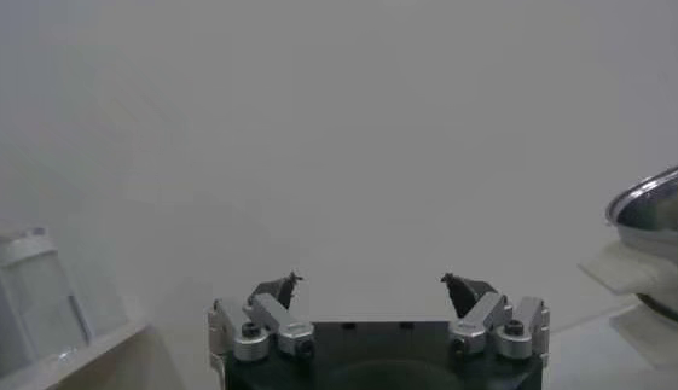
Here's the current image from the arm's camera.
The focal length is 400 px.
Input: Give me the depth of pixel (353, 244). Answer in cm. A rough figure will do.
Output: 63 centimeters
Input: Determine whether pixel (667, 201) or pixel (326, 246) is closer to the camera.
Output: pixel (667, 201)
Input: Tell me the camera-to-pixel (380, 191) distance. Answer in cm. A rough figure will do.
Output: 62 centimeters
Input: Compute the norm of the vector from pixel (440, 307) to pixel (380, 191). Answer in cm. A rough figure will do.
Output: 21 centimeters
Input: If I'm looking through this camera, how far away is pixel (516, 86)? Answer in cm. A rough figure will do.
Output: 59 centimeters
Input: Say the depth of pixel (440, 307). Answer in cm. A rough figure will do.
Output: 64 centimeters
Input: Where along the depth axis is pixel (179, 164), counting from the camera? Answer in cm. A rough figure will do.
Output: 63 centimeters
